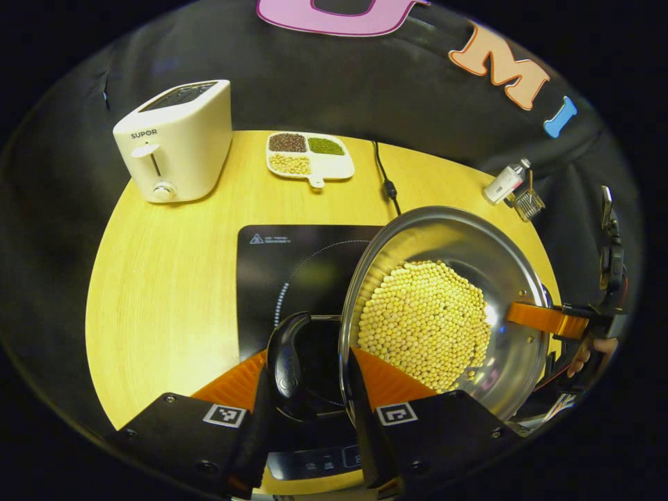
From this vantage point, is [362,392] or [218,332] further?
[218,332]

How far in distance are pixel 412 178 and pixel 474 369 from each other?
1.318 feet

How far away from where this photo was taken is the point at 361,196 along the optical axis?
35.3cm

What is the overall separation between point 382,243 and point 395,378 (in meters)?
0.104

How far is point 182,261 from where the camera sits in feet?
0.730

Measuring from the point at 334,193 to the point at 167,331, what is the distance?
31.7 centimetres

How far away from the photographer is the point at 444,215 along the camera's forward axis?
0.628 feet

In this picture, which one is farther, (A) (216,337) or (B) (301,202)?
(B) (301,202)

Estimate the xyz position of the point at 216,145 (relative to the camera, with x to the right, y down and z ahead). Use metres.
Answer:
(-0.160, -0.169, 0.248)

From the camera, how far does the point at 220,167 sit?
0.942 feet

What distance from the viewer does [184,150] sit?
0.186 metres

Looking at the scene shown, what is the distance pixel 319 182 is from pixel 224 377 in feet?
0.994

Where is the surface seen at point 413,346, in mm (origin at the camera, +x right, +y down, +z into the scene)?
(79, 104, 188)

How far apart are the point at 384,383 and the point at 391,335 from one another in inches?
3.93

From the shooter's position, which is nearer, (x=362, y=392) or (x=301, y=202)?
(x=362, y=392)

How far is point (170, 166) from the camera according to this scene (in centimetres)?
19.4

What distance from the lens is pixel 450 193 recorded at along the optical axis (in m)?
0.445

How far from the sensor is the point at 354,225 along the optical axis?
10.02 inches

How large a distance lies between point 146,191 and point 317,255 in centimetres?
25.7

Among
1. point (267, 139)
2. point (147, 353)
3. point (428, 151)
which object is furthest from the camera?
point (428, 151)

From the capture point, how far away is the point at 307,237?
0.749 ft

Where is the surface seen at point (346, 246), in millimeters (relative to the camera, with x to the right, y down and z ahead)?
(14, -5, 236)

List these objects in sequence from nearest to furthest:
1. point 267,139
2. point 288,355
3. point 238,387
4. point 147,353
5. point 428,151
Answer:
point 238,387, point 288,355, point 147,353, point 267,139, point 428,151
